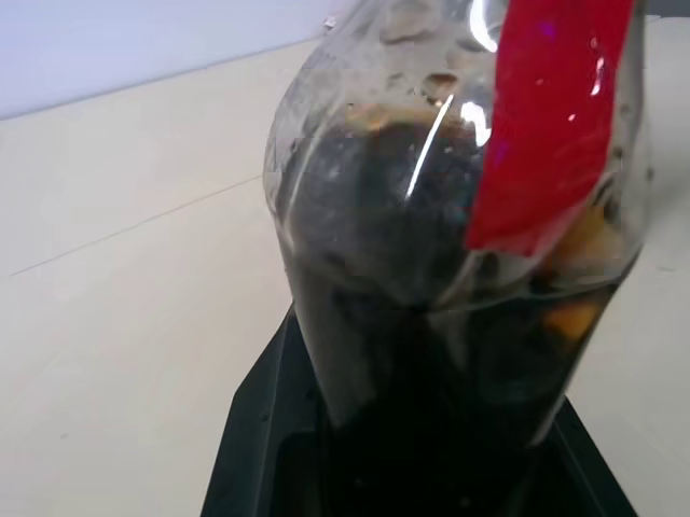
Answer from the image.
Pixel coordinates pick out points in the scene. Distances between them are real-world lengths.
Determine the distance from the spot at column 40, row 265 to the spot at column 262, row 421. No need to be exact.

27 cm.

From this vantage point, how far off is the spot at column 130, row 227? No need to be exact.

28 cm.

From the camera's point of view, which is nearer: the spot at column 40, row 265 or the spot at column 289, row 360?

The spot at column 289, row 360.

What's the camera depth reading for the spot at column 229, row 420? No need to be exact.

8 cm.

What's the distance between the spot at column 289, row 360 and the spot at column 584, row 430? No need to be exact.

5 cm.

Find the depth of the spot at column 295, row 383. No need to be exact.

6 cm.

